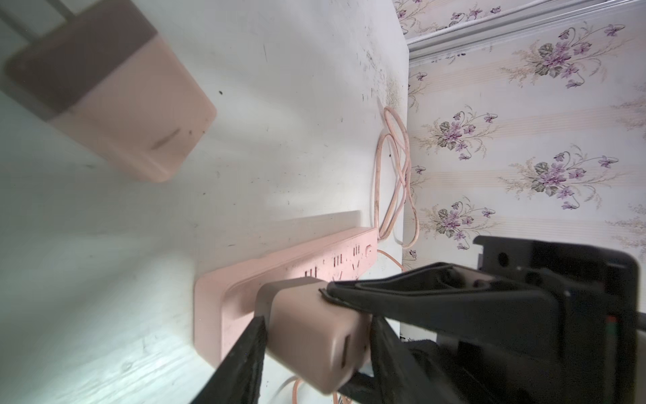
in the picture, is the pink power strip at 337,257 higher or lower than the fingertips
Higher.
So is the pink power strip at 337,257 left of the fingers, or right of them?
Right.
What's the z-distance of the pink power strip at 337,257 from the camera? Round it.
20 cm.
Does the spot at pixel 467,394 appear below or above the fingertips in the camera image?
Below.
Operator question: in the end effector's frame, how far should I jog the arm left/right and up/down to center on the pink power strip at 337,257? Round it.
2 cm right, 5 cm down.
